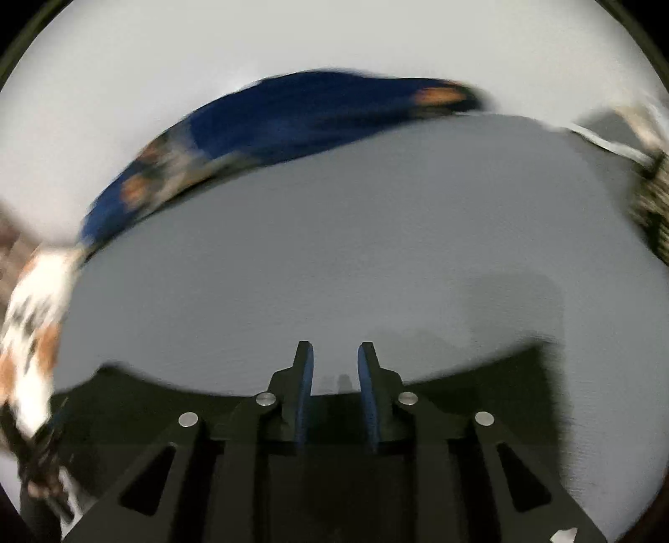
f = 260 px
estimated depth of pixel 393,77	31.2 centimetres
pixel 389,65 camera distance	29.7 centimetres
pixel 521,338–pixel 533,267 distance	6.6 centimetres
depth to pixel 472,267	18.8 centimetres
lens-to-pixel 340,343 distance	19.3 centimetres
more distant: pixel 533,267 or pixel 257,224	Pixel 257,224
